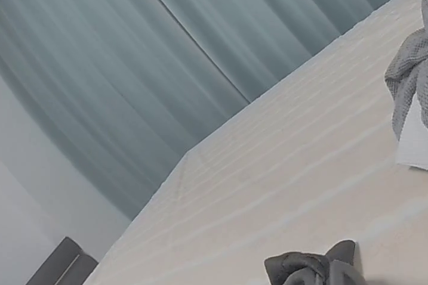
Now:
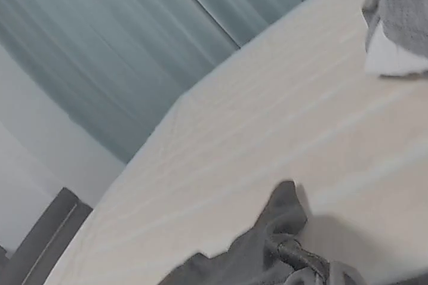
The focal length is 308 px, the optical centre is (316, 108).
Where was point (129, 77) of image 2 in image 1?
[137, 128]
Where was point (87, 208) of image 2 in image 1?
[91, 259]
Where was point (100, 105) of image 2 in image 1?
[107, 155]
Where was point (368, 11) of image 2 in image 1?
[393, 80]
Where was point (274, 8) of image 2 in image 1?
[283, 63]
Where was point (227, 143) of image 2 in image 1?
[234, 225]
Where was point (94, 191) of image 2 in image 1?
[98, 243]
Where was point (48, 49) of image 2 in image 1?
[57, 97]
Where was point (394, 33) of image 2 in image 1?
out of view
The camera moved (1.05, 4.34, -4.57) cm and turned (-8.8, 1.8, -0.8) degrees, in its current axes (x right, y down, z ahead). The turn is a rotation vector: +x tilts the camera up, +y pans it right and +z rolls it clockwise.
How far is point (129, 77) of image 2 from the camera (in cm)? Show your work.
Match in image 1: (137, 128)
Lens distortion: too large to triangulate
Estimated depth ≈ 179.7 cm
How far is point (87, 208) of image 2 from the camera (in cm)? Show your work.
Match in image 1: (91, 259)
Lens distortion: too large to triangulate
Estimated depth ≈ 187.5 cm
